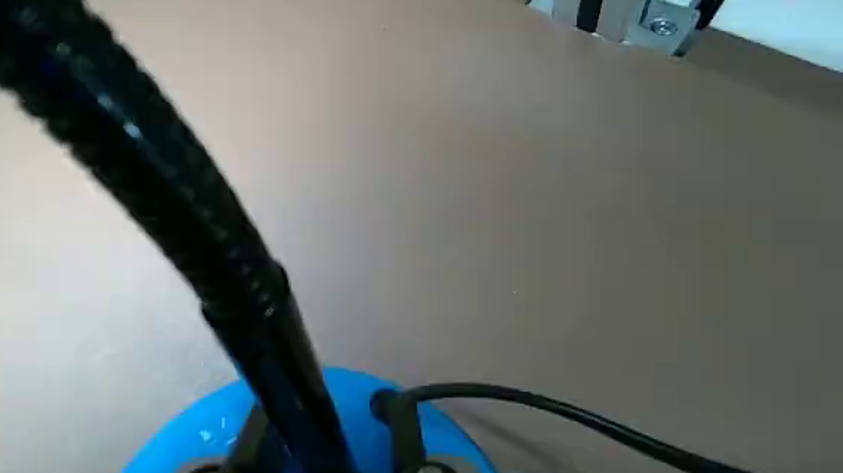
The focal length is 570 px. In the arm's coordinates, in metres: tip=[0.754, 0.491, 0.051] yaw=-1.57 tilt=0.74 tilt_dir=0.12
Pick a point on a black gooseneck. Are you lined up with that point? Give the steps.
Black gooseneck: at (284, 361)
Spot straight below the gripper: (340, 423)
Gap right in the image: about 0.006 m (measured parallel to the ground, though from here the point appears left of the landing spot)
Gap up in the image: about -0.015 m (measured parallel to the ground, though from here the point appears above the landing spot)
Image right, in the arm's axes = (cos(yaw), sin(yaw)) = (cos(-1.57), sin(-1.57)) = (0.001, -1.000)
Image up, in the arm's axes = (-sin(yaw), cos(yaw)) = (1.000, 0.001)
Move = gap right * image right + gap up * image up = 0.006 * (0.001, -1.000) + (-0.015) * (1.000, 0.001) = (-0.015, -0.006) m
New position = tip + move = (0.754, 0.491) + (-0.015, -0.006) = (0.739, 0.485) m
Distance to move = sqrt((-0.015)^2 + (-0.006)^2) = 0.016 m
Lined up (within 0.02 m)? 0.016 < 0.02, so yes
